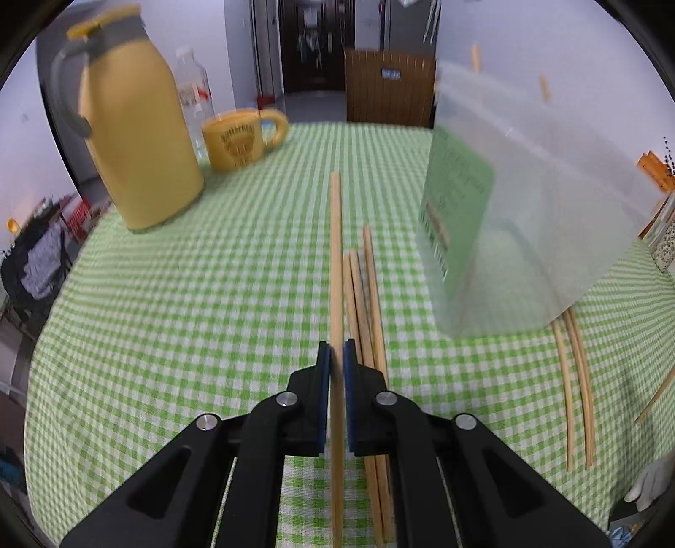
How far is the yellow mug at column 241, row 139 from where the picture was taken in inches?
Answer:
approximately 12.8 inches
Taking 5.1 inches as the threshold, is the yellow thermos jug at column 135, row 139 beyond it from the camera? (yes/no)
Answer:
yes
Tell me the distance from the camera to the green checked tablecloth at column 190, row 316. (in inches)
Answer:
approximately 8.1 inches
